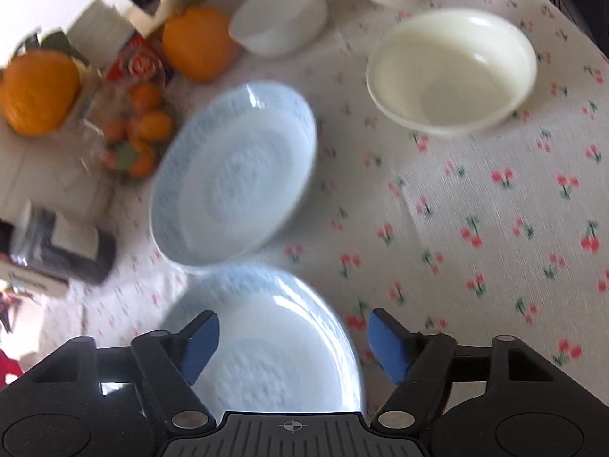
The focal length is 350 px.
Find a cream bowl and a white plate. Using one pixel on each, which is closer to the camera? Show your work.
Cream bowl: at (448, 73), depth ≈ 23.2 cm
White plate: at (234, 175), depth ≈ 31.0 cm
Comparison: 23.2 < 31.0
Closer: cream bowl
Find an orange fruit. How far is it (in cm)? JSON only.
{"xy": [199, 47], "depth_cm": 34.5}
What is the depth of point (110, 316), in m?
0.347
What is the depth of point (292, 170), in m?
0.277
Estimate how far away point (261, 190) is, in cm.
28.7
